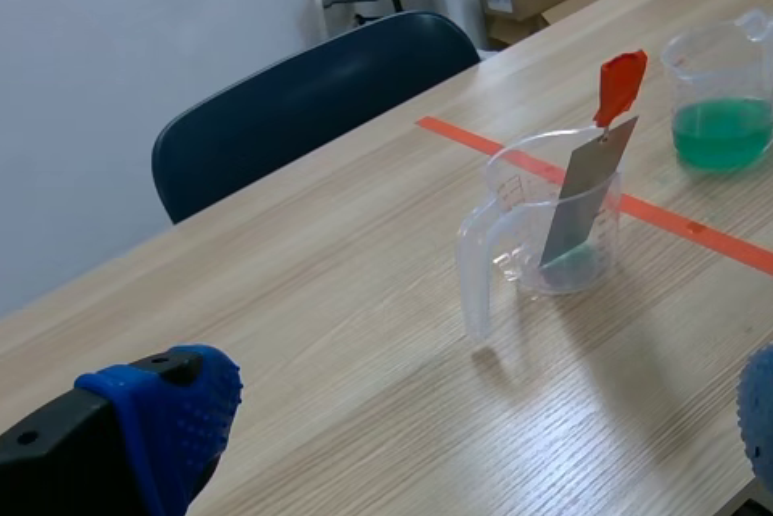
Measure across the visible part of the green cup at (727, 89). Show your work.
True span: about 12.0 cm
Edge pixels: (727, 21), (727, 170)
Span in the image = 170 - 21 = 149 px
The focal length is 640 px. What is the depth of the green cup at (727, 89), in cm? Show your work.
Depth = focal length * true span / span in the image = 640 * 12.0 / 149 = 51.5 cm
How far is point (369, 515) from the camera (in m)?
0.36
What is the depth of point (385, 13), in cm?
204.8
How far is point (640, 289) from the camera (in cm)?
43.1
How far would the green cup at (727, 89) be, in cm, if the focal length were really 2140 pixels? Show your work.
Depth = focal length * true span / span in the image = 2140 * 12.0 / 149 = 172.3 cm
